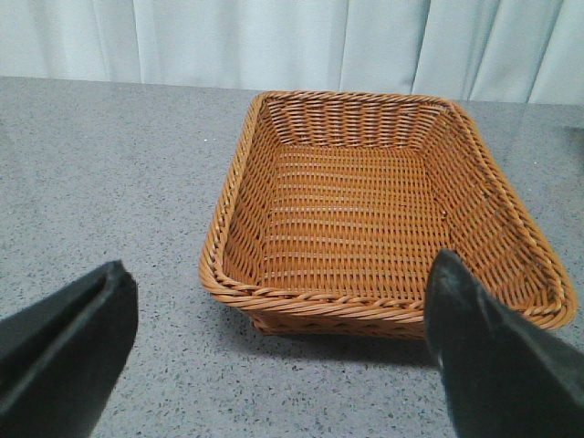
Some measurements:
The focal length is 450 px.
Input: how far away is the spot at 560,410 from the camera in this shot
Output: Depth: 6.5 centimeters.
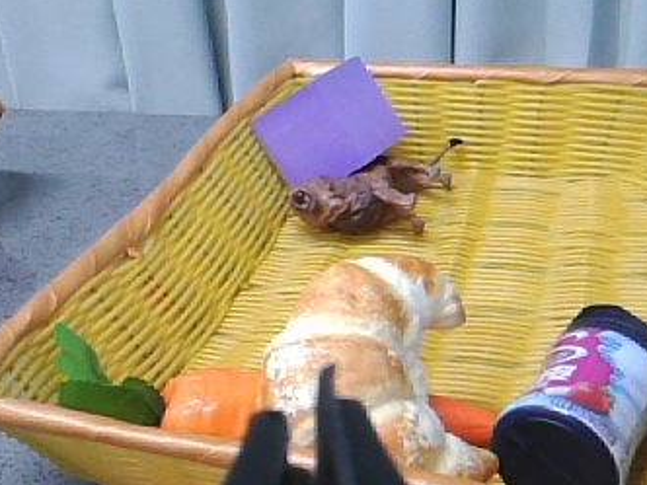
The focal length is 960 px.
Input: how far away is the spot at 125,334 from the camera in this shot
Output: Depth: 43.8 centimeters.
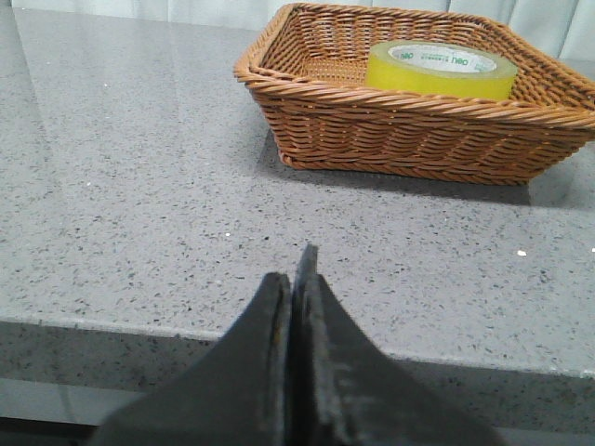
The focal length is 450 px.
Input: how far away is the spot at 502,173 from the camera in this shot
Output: Depth: 30.2 centimeters.
